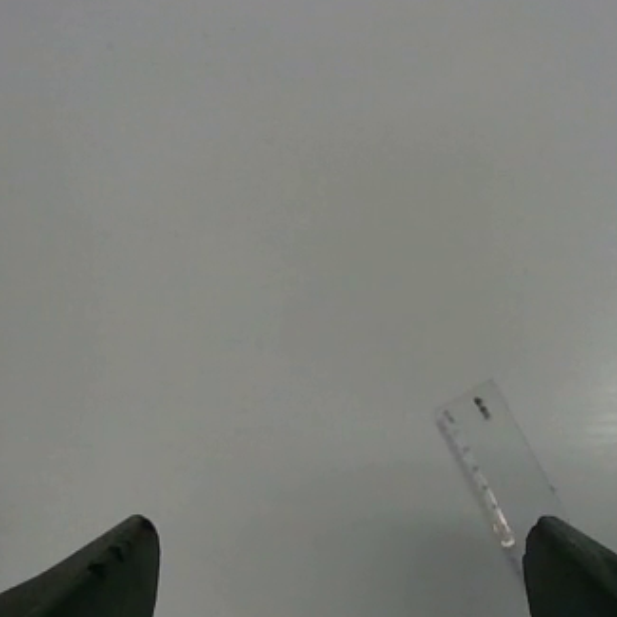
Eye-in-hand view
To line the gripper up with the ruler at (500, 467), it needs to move 73 mm right.
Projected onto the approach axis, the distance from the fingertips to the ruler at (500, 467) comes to 134 mm.
